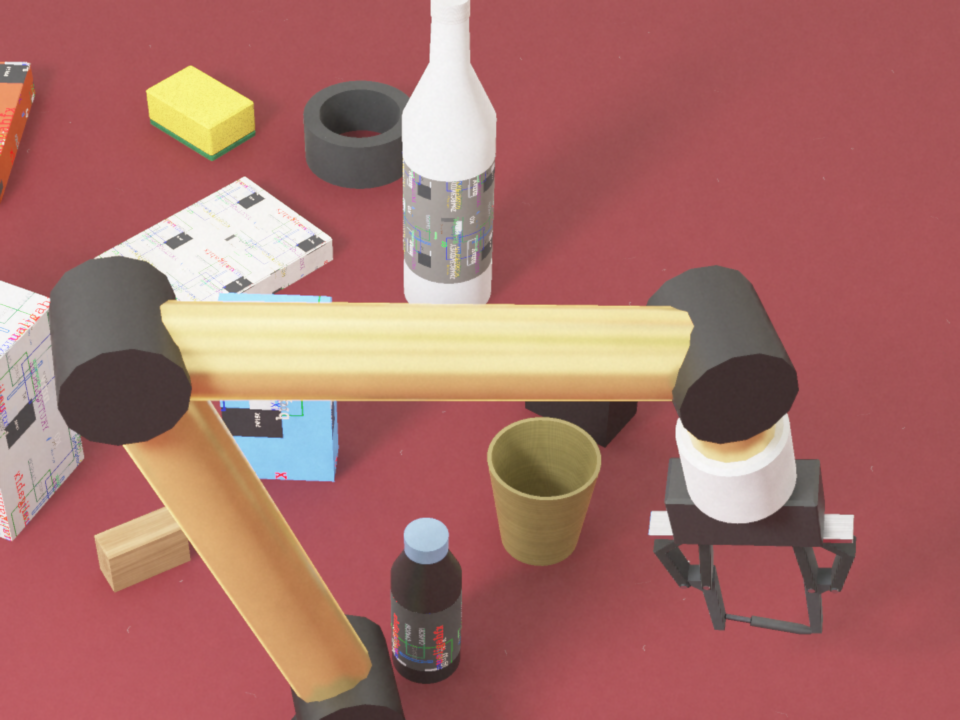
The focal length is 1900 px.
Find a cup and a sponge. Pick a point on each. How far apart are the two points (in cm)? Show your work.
Cup: pixel (542, 472), depth: about 145.4 cm
Sponge: pixel (201, 113), depth: about 177.7 cm
Offset across the image: about 44.2 cm
Depth offset = 177.7 - 145.4 = 32.3 cm
Distance = sqrt(offset across the image^2 + depth offset^2) = sqrt(44.2^2 + 32.3^2) = 54.7 cm
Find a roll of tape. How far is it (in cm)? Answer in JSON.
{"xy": [355, 115], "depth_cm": 181.6}
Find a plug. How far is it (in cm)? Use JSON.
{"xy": [771, 624], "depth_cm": 128.9}
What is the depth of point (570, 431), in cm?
142.4
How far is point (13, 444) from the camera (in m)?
1.400
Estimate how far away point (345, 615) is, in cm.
124.0
